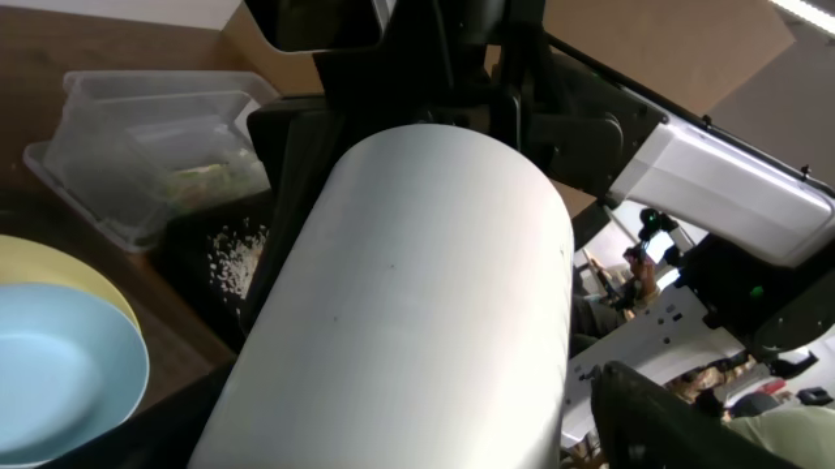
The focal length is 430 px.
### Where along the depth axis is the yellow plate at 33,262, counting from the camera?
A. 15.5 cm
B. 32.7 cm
B

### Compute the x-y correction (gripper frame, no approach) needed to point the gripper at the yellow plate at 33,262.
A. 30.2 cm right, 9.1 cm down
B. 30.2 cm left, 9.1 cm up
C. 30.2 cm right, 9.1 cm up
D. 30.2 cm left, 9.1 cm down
D

